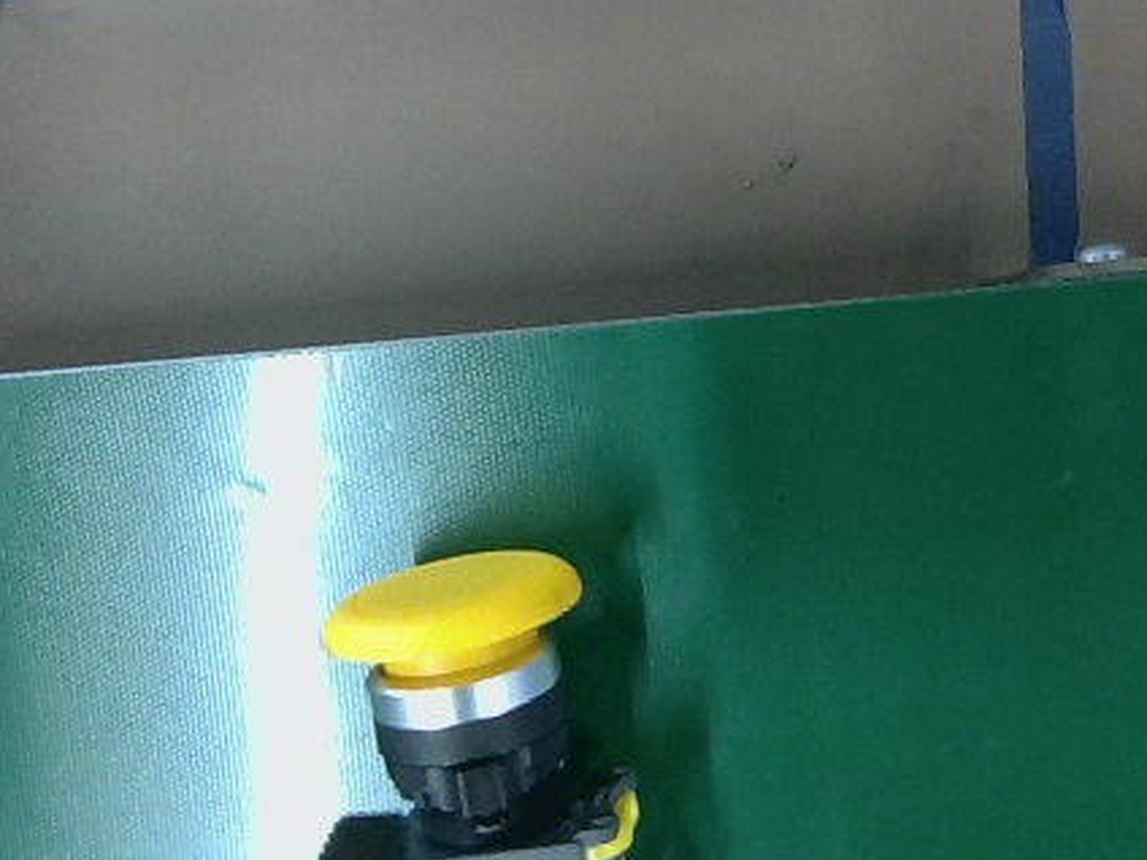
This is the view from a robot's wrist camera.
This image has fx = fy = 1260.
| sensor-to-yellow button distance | 192 millimeters |
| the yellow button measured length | 40 millimeters |
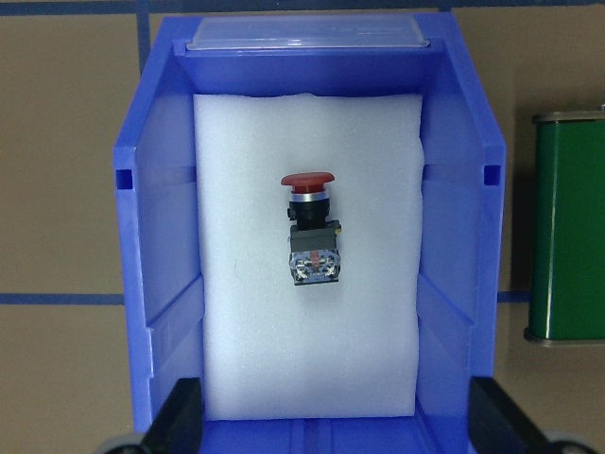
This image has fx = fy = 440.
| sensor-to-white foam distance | 351 millimeters |
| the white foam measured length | 254 millimeters |
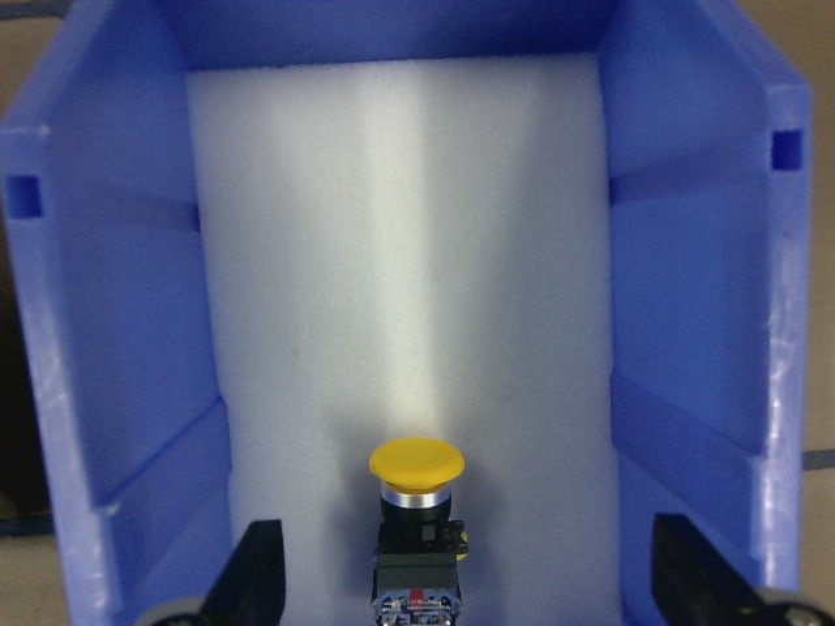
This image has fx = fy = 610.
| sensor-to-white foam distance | 259 millimeters |
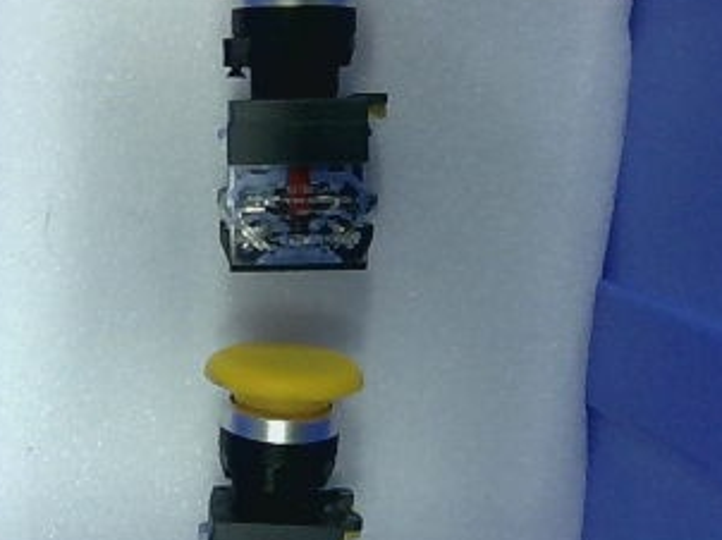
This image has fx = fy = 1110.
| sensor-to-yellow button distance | 256 millimeters |
